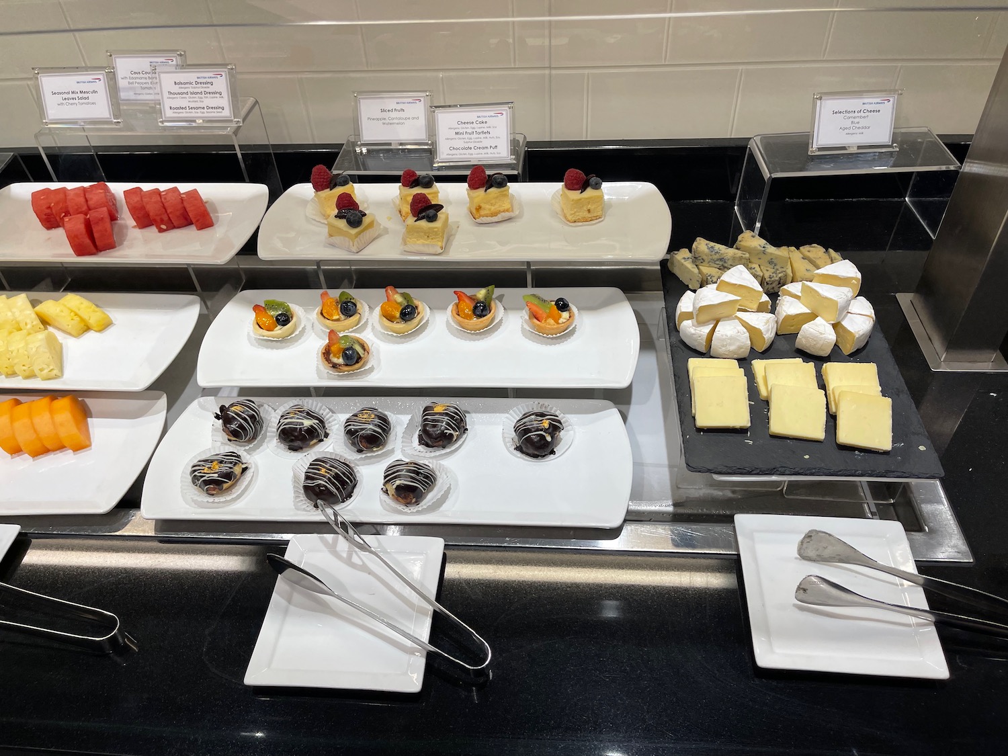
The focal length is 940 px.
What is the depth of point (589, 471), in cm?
99.2
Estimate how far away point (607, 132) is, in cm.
132.3
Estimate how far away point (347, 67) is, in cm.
127.7
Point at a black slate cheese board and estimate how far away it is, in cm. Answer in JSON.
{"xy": [800, 451], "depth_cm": 97.0}
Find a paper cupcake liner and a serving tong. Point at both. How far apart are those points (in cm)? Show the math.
Paper cupcake liner: pixel (227, 494), depth ≈ 99.4 cm
Serving tong: pixel (365, 548), depth ≈ 94.6 cm
Difference across the image ≈ 16.0 cm
Depth difference = 99.4 - 94.6 = 4.8 cm
Total distance = √(difference across the image² + depth difference²) = √(16.0² + 4.8²) = 16.7 cm
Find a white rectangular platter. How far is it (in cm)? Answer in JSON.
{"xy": [468, 466], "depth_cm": 101.3}
